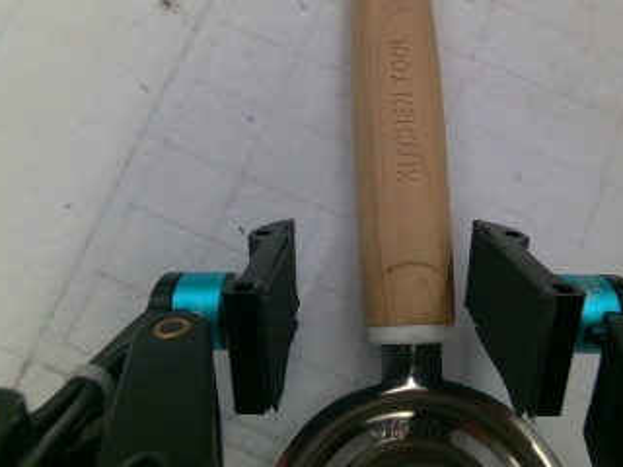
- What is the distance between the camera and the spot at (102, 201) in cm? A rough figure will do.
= 12
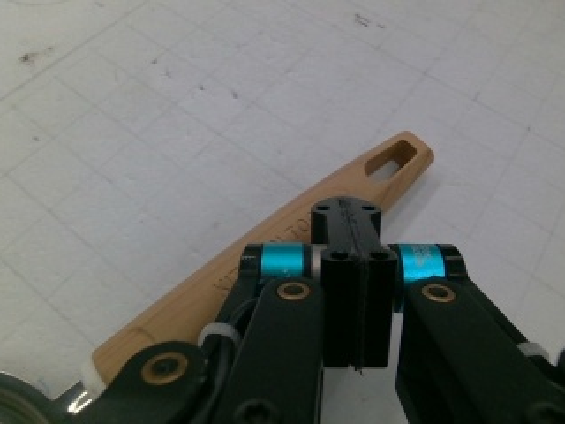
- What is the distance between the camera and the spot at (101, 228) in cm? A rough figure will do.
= 13
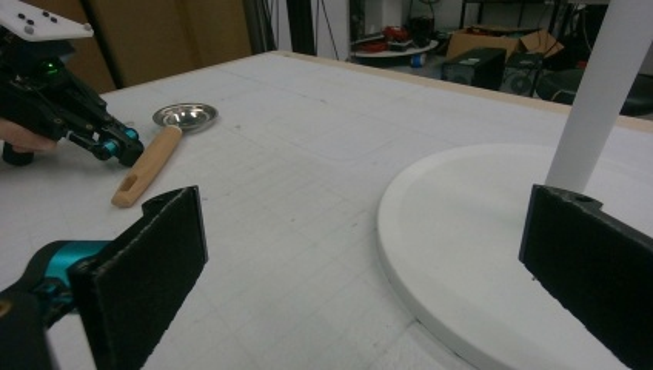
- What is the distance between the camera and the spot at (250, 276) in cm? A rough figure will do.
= 20
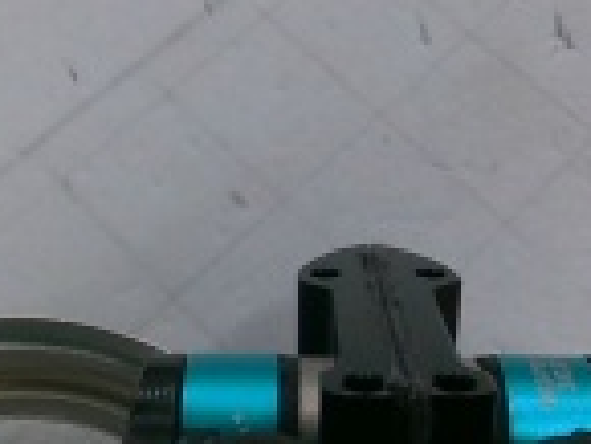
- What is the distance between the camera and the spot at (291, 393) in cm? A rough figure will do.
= 8
